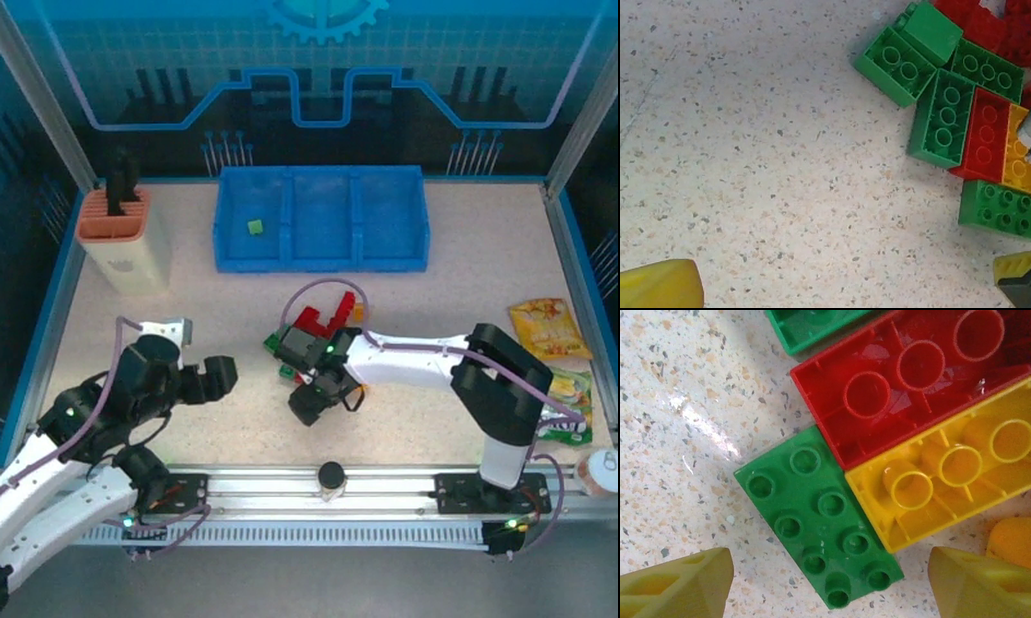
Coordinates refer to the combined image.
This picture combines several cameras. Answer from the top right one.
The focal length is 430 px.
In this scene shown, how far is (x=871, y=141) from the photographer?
0.950 ft

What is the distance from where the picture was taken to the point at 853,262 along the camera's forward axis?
27.1cm

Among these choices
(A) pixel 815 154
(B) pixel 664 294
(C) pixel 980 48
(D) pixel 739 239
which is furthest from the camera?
(C) pixel 980 48

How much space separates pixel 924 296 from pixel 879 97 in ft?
0.45

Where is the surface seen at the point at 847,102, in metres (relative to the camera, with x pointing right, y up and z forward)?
(0.016, 0.035, 0.289)

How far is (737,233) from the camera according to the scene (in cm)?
25.5

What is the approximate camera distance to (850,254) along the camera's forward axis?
27.2 centimetres

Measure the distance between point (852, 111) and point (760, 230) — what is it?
0.321ft

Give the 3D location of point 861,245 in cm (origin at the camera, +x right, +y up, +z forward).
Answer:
(2.3, -5.8, 27.5)

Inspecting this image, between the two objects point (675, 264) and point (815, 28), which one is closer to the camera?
point (675, 264)

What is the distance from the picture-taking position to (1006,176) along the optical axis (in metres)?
0.29

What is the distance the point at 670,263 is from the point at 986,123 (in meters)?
0.26

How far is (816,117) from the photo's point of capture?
28.1 cm

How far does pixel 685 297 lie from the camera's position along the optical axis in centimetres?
9.4

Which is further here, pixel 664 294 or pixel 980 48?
pixel 980 48

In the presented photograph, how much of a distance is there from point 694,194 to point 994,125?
8.17 inches

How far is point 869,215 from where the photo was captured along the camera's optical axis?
0.917 feet
